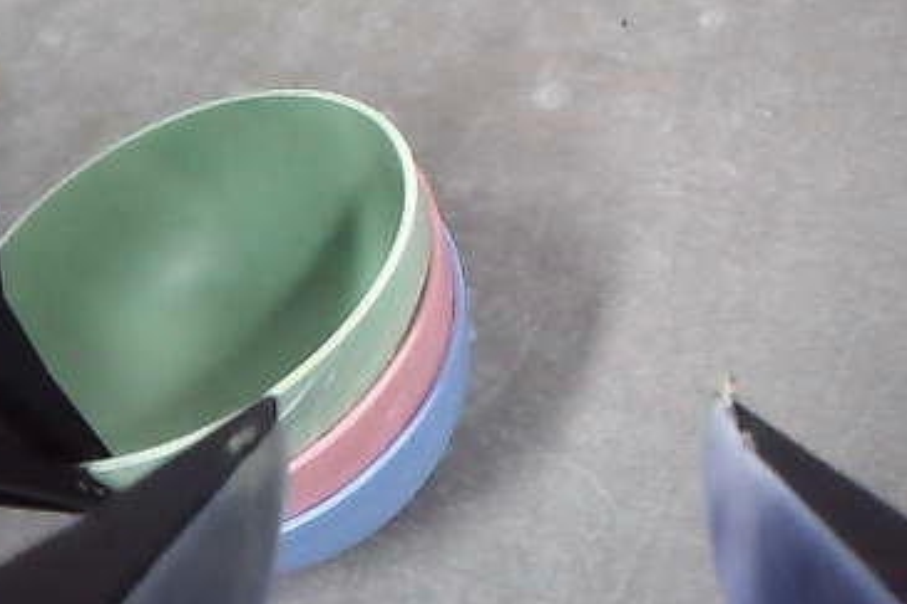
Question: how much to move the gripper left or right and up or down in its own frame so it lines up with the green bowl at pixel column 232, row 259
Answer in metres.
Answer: Move the gripper 0.091 m to the left and 0.084 m down.

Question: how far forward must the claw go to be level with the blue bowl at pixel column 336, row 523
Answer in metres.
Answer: 0.137 m or so.

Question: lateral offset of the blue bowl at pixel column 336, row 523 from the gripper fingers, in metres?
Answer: Probably 0.043 m to the left.

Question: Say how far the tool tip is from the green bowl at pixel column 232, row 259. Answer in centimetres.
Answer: That's about 26.9 cm.

